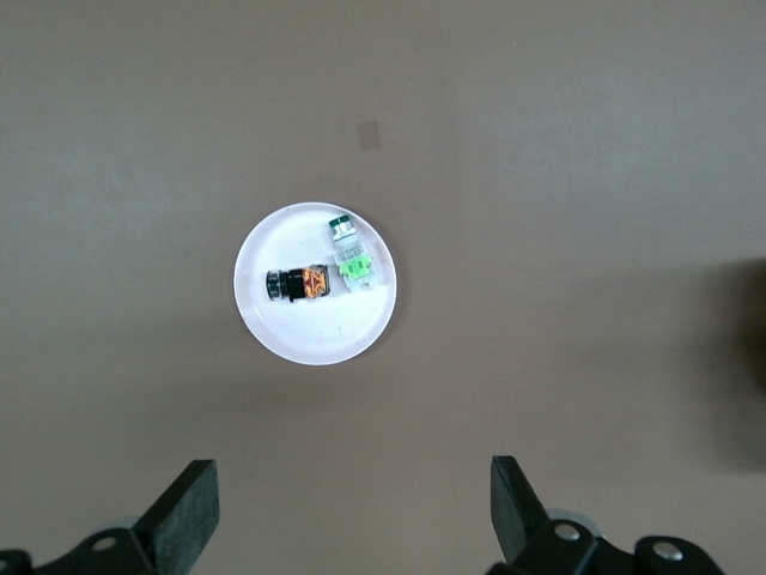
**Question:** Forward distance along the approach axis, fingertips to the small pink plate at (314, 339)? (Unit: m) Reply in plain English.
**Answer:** The remaining forward travel before the fingers are even with the small pink plate at (314, 339) is 0.382m.

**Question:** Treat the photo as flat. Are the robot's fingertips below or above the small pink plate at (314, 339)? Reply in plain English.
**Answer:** In the photo, the robot's fingertips are below the small pink plate at (314, 339).

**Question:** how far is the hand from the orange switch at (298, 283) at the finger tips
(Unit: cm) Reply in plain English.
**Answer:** Right now, the orange switch at (298, 283) is 36.5cm from the gripper tips.

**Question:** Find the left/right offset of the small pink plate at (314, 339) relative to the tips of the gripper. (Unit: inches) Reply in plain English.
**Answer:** Measured sideways from the fingers, the position of the small pink plate at (314, 339) is 3.0in left.

